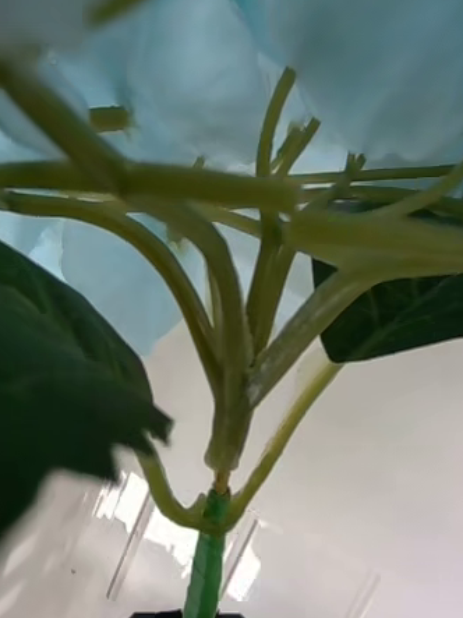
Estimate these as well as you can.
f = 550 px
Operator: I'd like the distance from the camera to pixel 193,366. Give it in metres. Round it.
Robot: about 0.24 m
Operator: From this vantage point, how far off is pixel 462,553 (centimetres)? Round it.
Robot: about 24 cm
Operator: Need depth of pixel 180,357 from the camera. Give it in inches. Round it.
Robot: about 10 in
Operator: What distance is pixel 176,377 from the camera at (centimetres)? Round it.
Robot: about 25 cm
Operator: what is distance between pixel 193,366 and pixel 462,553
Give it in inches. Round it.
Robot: about 6 in
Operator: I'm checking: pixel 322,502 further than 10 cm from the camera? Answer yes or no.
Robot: yes
